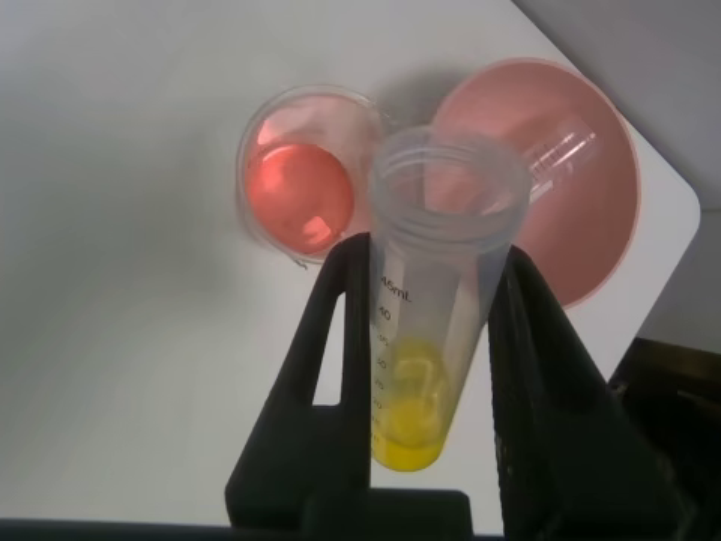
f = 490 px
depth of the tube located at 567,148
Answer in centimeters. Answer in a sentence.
The tube located at 567,148 has a depth from the camera of 31.8 centimeters.

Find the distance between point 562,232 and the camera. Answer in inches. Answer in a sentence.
Looking through the camera, point 562,232 is about 13.2 inches away.

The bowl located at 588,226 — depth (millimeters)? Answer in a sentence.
From the lens, the bowl located at 588,226 is about 321 millimeters away.

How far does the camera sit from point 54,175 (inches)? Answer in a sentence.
The distance between the lens and point 54,175 is 11.3 inches.

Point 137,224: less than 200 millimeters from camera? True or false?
False

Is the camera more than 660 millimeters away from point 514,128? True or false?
False

